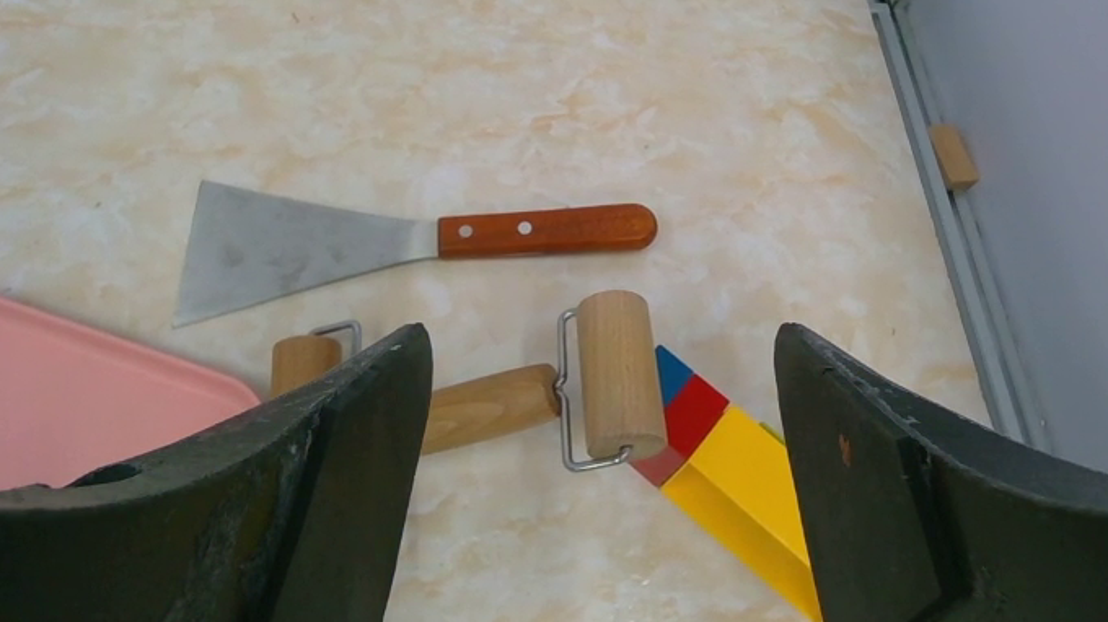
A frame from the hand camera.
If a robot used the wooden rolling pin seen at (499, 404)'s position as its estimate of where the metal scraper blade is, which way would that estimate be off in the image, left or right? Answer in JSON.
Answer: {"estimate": "right"}
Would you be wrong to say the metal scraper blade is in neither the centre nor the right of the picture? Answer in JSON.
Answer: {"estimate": "no"}
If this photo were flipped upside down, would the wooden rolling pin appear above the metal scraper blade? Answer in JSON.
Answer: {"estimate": "yes"}
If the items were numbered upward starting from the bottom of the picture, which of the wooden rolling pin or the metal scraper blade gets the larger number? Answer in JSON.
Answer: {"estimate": "the metal scraper blade"}
